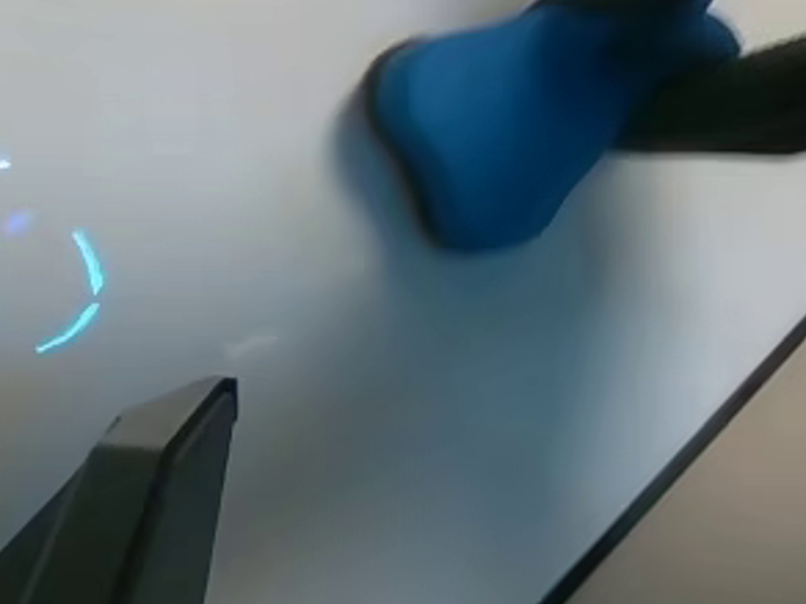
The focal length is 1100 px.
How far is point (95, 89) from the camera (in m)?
0.16
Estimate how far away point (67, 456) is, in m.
0.16
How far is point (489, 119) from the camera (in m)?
0.19
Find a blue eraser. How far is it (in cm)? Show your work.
Location: (498, 117)
Opposite edges: (534, 10), (581, 180)
Size in pixels = √((581 − 534)² + (180 − 10)²) = 176 px
True size ≈ 3.2 cm
Depth = focal length × true size ÷ size in pixels = 1100 × 3.2 ÷ 176 = 20.0 cm
